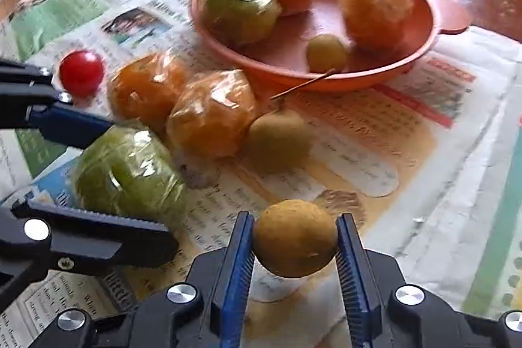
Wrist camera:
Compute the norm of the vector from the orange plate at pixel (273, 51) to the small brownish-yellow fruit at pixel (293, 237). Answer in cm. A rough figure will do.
13 cm.
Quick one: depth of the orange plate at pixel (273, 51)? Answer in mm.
212 mm.
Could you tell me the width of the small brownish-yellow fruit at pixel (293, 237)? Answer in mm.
26 mm.
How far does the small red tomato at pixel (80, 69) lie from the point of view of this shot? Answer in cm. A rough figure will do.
19 cm.
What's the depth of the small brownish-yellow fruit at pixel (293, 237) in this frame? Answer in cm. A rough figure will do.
11 cm.
